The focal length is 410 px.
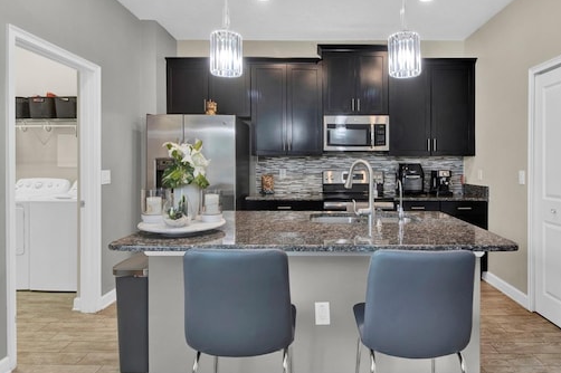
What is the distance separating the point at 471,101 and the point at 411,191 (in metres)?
1.23

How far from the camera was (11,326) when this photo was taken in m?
2.62

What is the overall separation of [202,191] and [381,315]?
112cm

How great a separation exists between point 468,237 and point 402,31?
4.08 feet

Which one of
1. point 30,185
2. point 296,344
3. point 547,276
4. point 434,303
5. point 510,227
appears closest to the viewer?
point 434,303

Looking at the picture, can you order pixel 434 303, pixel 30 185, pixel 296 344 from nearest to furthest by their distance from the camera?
pixel 434 303 < pixel 296 344 < pixel 30 185

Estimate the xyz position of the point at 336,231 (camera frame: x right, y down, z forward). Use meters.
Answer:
(0.30, 0.23, 2.12)

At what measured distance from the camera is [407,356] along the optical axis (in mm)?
1564

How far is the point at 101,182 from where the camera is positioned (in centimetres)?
359

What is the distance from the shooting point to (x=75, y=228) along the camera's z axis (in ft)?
13.1

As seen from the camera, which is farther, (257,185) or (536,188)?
(257,185)

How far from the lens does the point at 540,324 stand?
10.0ft

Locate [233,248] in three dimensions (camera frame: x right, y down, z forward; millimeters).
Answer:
(-203, 268, 1811)

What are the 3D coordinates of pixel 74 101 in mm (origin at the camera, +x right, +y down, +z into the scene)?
(-2160, -905, 4454)

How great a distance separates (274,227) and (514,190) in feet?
8.22

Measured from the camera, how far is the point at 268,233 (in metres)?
2.11

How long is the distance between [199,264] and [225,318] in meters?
0.23

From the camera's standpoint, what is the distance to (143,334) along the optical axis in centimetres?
243

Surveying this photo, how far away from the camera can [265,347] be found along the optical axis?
1637 mm

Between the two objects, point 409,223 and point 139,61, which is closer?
point 409,223

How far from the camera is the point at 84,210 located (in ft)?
11.6

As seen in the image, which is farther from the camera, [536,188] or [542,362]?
[536,188]

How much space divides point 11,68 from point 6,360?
5.69ft
